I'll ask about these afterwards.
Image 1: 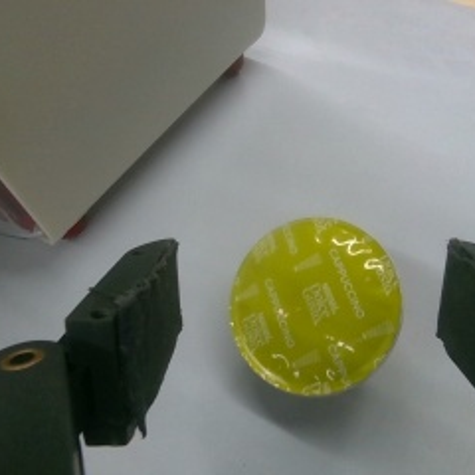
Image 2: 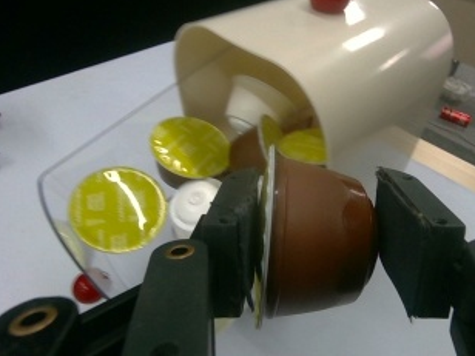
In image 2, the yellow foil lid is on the left.
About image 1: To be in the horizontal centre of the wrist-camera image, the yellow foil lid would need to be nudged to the left.
